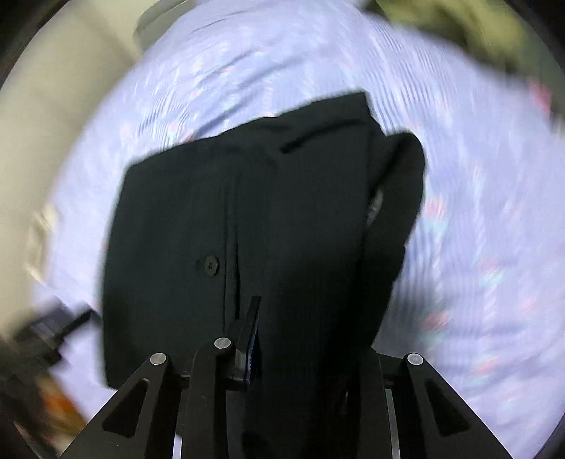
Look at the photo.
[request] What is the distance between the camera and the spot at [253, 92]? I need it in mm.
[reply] 232 millimetres
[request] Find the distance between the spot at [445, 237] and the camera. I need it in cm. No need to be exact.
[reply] 13 centimetres
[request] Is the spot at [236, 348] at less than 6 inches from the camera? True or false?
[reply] true
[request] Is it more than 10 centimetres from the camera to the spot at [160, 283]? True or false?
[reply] true
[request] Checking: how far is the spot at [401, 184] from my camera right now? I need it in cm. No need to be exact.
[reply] 12 centimetres
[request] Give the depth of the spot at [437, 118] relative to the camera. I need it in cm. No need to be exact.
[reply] 16 centimetres
